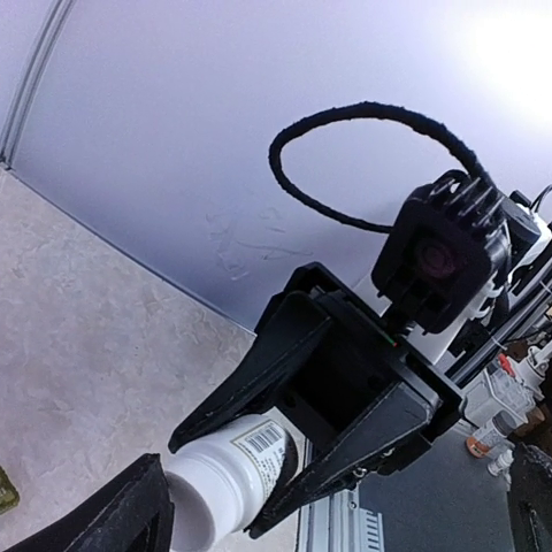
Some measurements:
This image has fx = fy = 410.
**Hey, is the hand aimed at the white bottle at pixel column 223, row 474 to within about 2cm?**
No

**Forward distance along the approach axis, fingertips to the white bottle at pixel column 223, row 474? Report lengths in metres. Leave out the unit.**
0.006

